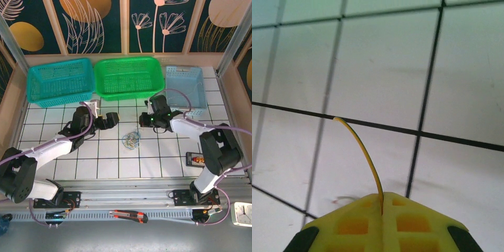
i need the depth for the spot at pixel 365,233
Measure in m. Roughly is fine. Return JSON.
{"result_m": 0.06}
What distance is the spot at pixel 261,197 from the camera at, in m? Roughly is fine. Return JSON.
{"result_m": 0.24}
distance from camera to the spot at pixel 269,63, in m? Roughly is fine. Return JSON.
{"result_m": 0.26}
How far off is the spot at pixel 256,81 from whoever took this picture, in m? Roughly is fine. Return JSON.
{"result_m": 0.27}
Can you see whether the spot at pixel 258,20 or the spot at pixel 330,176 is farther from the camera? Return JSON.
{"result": "spot at pixel 258,20"}
